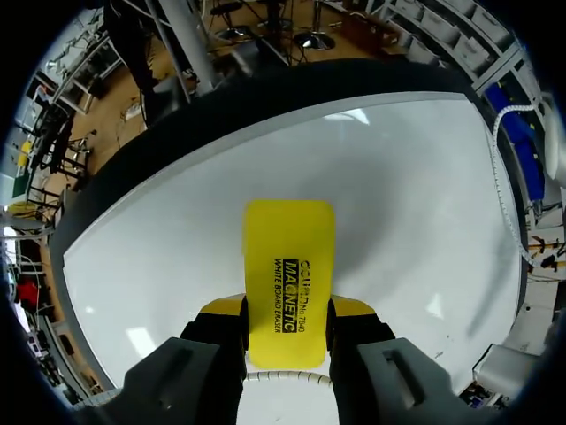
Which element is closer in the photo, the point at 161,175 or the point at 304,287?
the point at 304,287

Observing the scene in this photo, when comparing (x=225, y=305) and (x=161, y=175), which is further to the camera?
(x=161, y=175)

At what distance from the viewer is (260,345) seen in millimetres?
87

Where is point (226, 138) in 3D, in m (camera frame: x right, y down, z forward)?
(-0.057, -0.074, 0.158)

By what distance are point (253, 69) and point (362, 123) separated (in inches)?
32.78

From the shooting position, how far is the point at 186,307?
5.52 inches

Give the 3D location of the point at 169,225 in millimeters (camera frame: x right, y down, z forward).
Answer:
(-111, 8, 149)

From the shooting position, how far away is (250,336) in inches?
3.41

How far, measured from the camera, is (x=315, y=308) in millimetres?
87

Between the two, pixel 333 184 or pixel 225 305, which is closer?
pixel 225 305

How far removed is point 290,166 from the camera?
0.155 metres

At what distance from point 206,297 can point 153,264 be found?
0.215 ft

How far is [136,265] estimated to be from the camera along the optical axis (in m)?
0.144

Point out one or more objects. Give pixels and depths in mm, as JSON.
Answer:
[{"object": "whiteboard", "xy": [407, 194], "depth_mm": 152}, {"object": "eraser", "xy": [288, 257], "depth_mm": 90}]

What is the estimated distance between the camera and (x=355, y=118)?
161mm

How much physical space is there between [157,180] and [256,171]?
10.6 centimetres

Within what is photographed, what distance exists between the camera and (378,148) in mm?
157

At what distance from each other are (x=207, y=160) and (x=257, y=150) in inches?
1.90
